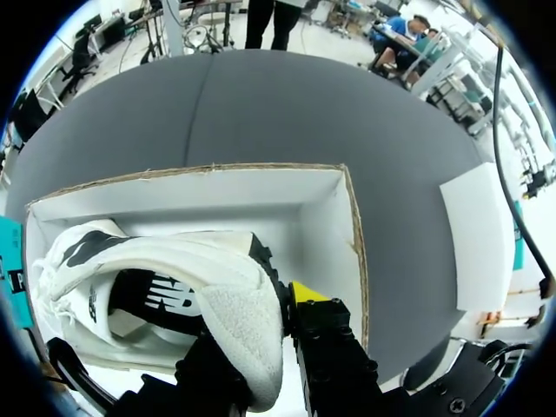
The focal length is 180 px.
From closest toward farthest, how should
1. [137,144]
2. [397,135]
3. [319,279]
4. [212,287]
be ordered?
1. [212,287]
2. [319,279]
3. [137,144]
4. [397,135]

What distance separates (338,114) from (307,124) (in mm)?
71

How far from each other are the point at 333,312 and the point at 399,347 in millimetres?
260

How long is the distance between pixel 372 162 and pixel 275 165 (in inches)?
8.47

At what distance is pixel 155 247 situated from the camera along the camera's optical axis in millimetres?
81

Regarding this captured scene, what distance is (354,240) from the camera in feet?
0.34

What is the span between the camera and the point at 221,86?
0.24 metres

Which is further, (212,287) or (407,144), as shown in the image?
(407,144)

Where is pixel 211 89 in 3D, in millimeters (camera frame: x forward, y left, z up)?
(235, 111, 205)

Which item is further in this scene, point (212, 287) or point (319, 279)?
point (319, 279)

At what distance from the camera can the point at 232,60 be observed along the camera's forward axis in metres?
0.26

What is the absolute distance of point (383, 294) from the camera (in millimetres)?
207

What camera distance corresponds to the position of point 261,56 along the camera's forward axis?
0.913 ft

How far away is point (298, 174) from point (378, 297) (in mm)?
207

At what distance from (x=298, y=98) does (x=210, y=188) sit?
239mm

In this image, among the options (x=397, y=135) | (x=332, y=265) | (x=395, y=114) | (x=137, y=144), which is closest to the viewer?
(x=332, y=265)

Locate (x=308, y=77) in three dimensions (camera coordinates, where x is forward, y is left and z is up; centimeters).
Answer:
(28.1, -5.7, 26.4)

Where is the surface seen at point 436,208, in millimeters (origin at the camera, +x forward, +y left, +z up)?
(269, -317, 12)

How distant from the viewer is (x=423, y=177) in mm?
278

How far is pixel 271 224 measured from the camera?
0.20 metres

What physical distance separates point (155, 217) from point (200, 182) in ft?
0.37

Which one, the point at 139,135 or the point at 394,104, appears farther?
the point at 394,104

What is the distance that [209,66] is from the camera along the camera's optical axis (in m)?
0.25
